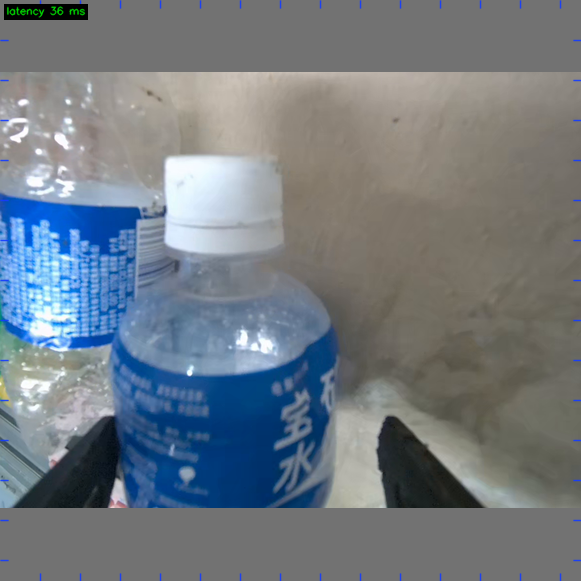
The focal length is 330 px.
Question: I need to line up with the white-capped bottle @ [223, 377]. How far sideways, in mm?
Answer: left 6

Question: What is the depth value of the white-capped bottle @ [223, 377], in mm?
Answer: 69

